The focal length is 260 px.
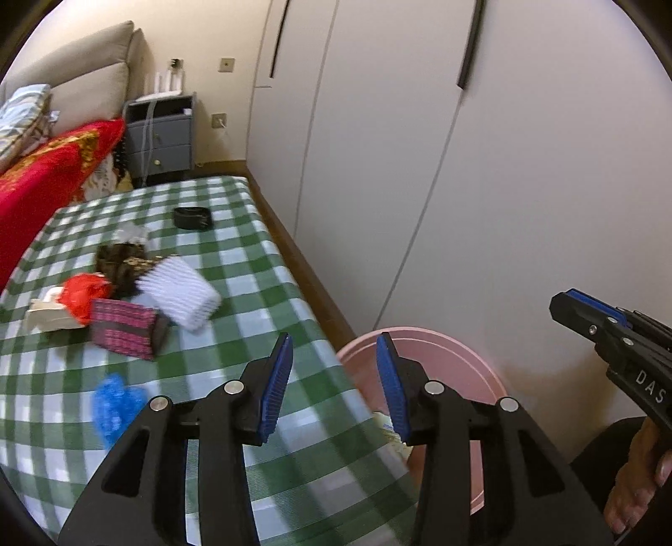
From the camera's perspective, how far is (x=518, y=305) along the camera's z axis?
0.813 feet

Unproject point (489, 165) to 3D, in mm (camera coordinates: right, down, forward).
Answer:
(181, -128, 246)

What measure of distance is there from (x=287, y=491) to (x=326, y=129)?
0.649 metres

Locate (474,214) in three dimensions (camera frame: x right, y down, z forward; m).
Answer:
(0.172, -0.074, 0.283)

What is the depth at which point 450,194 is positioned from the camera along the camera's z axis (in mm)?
308

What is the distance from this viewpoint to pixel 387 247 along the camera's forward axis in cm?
44.4

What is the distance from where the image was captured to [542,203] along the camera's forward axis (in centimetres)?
20.0

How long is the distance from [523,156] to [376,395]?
1.332ft

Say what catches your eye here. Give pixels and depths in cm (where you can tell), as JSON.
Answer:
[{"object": "blue crumpled bag", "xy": [114, 405]}, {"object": "green checked table", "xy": [235, 269], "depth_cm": 29.6}, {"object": "dark wrapper", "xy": [122, 265], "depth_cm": 21.2}, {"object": "grey nightstand", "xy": [162, 137], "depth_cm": 80.7}, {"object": "red wad", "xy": [82, 294]}, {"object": "white foam sleeve", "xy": [181, 294], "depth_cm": 21.5}]

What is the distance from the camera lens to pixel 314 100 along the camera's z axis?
0.567 meters

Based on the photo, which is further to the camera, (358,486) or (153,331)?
(153,331)

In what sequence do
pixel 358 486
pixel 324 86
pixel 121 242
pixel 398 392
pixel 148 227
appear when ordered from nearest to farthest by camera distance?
pixel 398 392
pixel 358 486
pixel 121 242
pixel 148 227
pixel 324 86

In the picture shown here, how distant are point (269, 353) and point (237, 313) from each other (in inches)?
2.22

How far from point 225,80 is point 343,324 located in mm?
1396

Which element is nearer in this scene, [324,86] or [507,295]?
[507,295]

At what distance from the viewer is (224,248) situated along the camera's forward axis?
322 millimetres

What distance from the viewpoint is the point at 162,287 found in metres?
0.217

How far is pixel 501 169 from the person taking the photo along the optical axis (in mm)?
235
